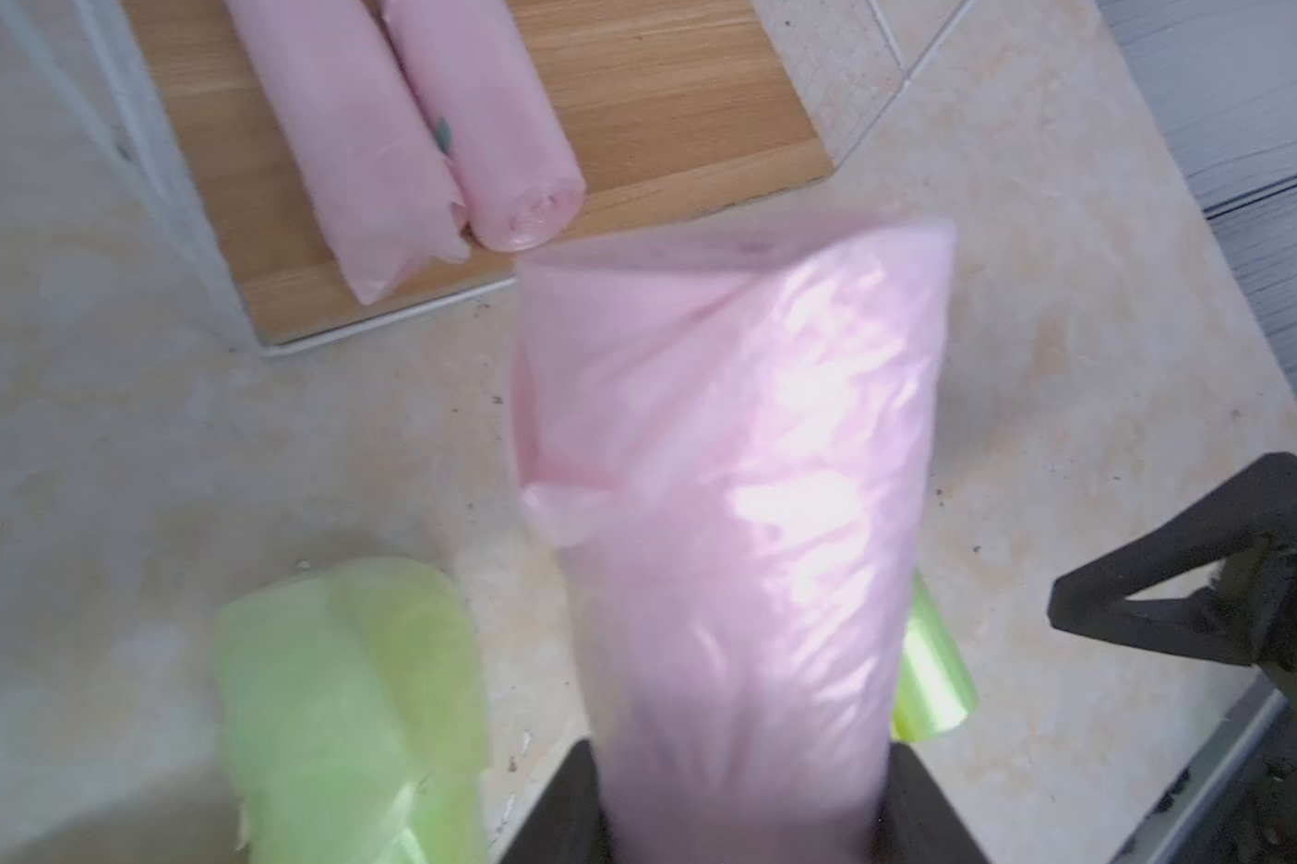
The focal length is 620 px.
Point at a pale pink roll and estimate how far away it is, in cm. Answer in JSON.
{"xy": [737, 541], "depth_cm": 6.2}
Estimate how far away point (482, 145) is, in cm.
23.1
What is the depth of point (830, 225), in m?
0.061
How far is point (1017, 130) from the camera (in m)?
0.452
